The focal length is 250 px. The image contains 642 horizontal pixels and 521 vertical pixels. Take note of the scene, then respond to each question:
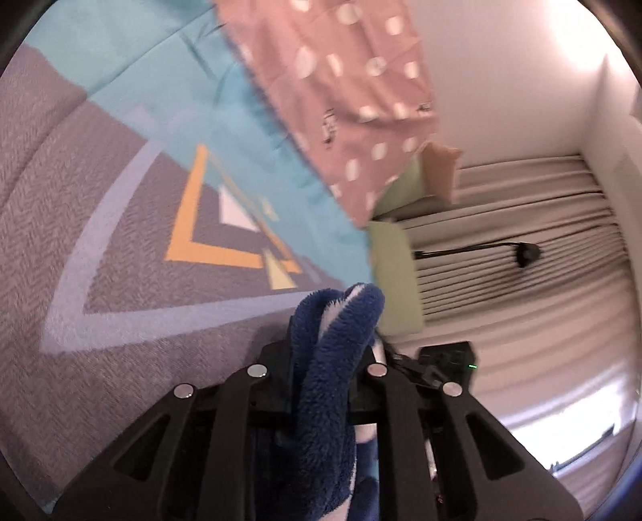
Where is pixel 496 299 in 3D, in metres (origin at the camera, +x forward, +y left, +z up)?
(0.994, -0.900, -0.199)

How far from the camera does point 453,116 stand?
909 millimetres

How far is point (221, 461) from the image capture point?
3.9cm

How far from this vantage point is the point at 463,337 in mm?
1053

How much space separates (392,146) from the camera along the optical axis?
82.1 centimetres

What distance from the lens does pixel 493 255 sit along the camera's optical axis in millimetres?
1070

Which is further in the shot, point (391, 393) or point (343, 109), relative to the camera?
point (343, 109)

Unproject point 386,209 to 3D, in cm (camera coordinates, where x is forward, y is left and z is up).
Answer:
(123.8, -35.7, 26.6)

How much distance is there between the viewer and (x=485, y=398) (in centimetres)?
89.8

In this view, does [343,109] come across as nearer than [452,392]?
No

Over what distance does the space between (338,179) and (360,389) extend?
0.585 meters

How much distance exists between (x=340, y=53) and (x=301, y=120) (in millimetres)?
300

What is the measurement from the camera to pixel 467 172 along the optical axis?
1278 mm

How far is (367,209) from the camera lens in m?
0.874

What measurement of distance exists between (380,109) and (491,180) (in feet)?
3.378

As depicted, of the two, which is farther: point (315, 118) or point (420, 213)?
point (420, 213)

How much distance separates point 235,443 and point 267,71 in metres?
0.389

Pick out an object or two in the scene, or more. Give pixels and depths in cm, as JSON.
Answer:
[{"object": "pink dotted blanket", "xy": [353, 92], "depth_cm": 54.9}, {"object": "curtain", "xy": [498, 277], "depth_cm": 101.7}]
